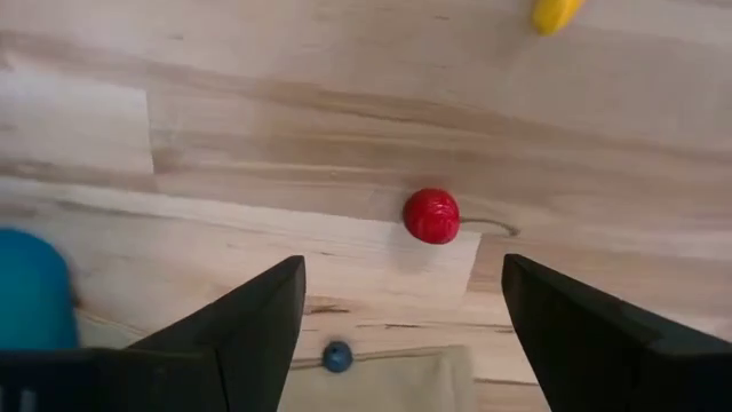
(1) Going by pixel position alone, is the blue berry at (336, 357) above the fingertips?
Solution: Nope.
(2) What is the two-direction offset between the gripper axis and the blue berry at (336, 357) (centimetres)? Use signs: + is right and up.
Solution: (-2.9, -7.8)
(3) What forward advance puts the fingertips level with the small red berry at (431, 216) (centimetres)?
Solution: 4.1
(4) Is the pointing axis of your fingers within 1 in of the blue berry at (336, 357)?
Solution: Nope.
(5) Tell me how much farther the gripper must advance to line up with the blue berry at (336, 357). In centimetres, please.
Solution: 5.0
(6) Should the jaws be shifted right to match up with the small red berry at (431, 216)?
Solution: Yep.
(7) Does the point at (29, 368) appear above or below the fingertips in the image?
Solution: Below.
